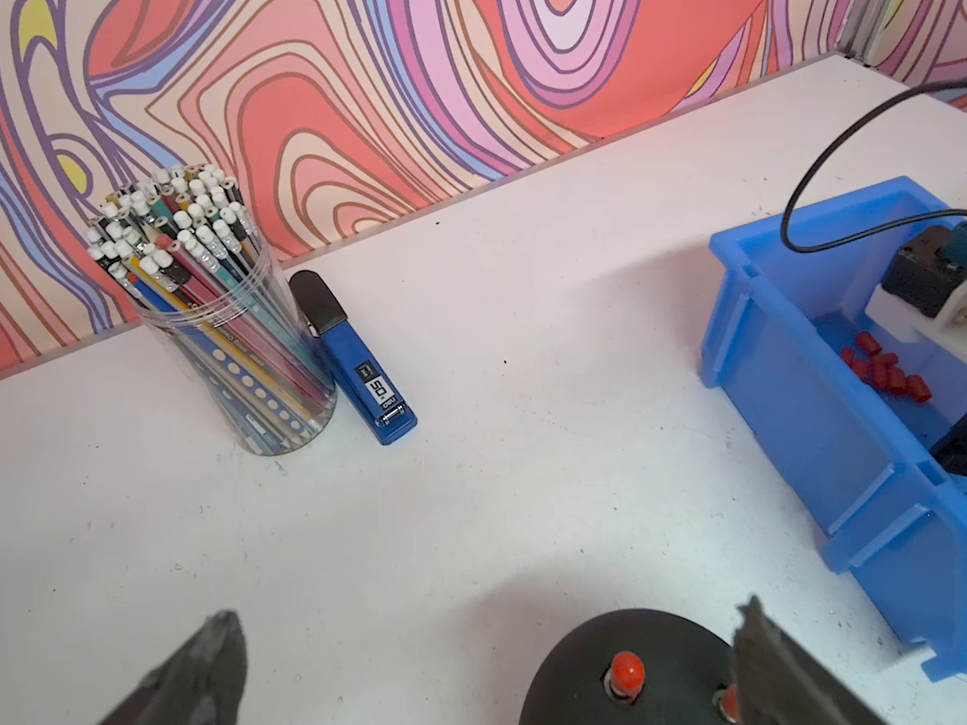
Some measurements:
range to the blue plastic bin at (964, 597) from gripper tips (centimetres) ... 27
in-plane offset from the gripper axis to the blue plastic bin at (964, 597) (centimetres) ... 22 to the right, 12 down
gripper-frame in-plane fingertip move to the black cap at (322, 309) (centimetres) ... 13 to the left, 8 down
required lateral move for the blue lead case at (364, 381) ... left
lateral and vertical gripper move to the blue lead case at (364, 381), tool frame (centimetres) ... 9 to the left, 12 down
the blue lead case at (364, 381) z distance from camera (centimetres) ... 40
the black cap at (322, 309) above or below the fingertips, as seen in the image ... above
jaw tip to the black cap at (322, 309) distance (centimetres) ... 36
